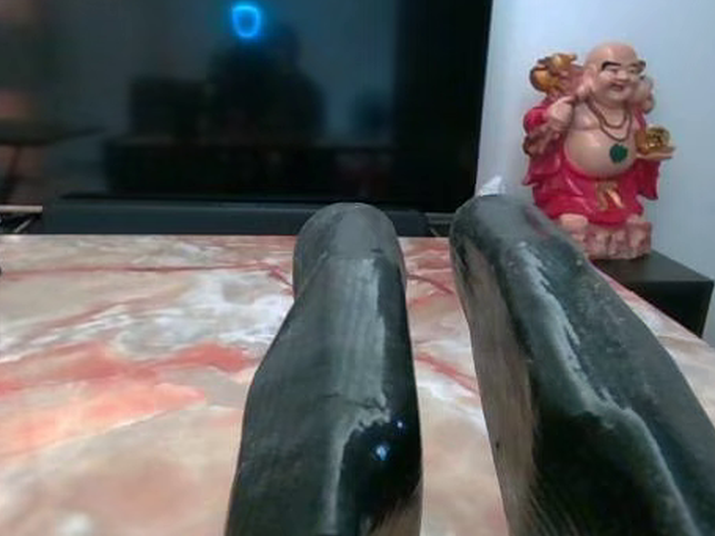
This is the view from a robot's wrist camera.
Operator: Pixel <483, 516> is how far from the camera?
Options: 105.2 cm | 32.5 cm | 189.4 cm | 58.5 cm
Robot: 32.5 cm
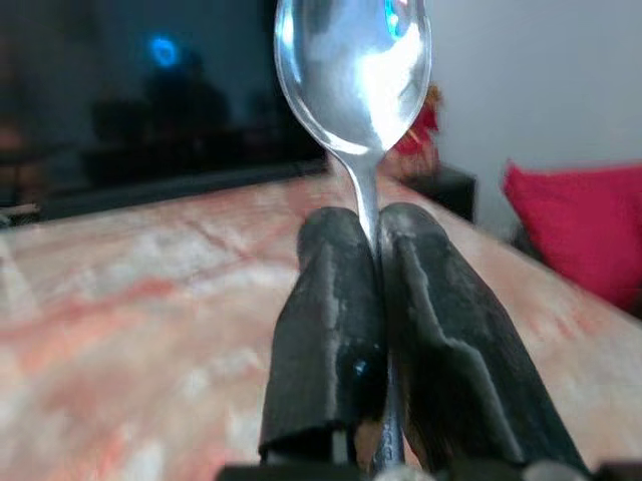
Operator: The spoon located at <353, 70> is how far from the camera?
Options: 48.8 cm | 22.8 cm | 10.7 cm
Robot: 10.7 cm
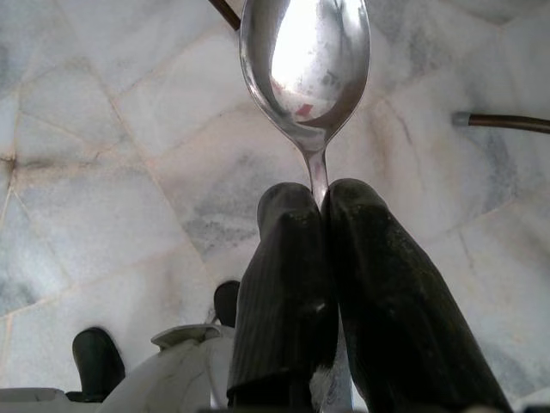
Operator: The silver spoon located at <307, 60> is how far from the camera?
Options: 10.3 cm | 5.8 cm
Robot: 10.3 cm
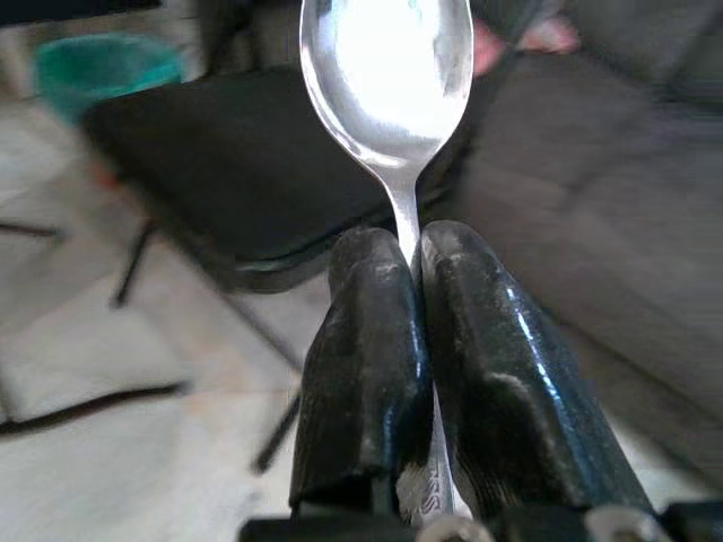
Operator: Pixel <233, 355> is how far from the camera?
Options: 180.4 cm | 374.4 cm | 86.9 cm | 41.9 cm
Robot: 86.9 cm
